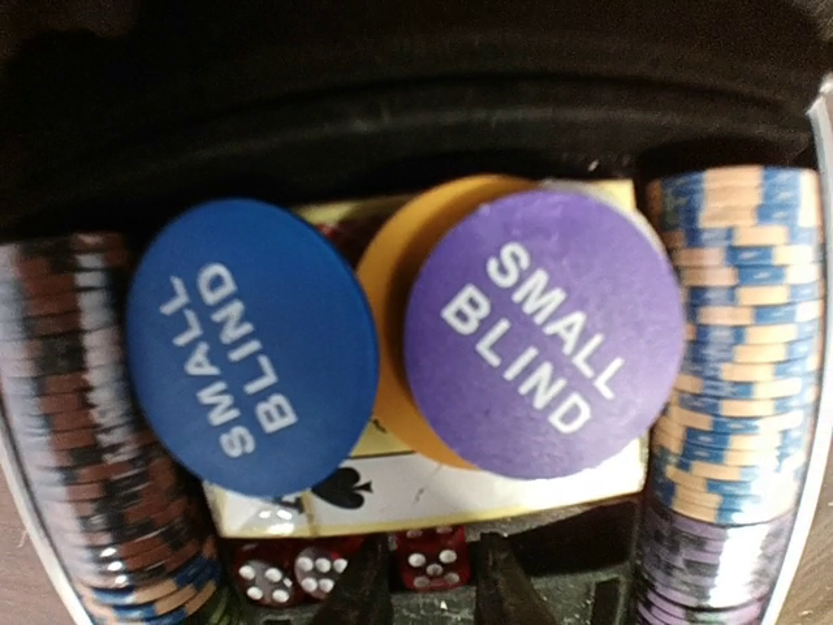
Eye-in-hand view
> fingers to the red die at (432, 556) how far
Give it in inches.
0.2 inches
